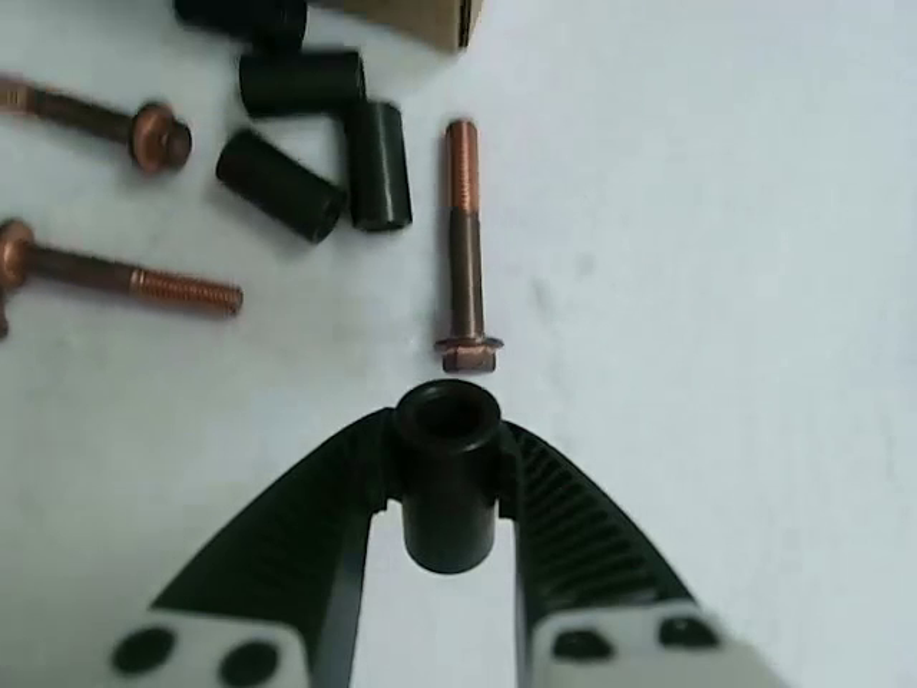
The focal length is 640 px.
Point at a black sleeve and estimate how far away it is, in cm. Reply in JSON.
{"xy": [449, 482], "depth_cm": 11.6}
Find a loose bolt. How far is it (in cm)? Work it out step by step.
Location: (462, 238)
Edge pixels: (469, 121), (469, 371)
Size in the image = 371 - 121 = 250 px
Physical size ~ 7.5 cm
Distance = focal length * physical size / size in the image = 640 * 7.5 / 250 = 19.2 cm
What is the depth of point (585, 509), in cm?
10.4
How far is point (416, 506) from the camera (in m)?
0.122
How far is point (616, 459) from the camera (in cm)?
19.6
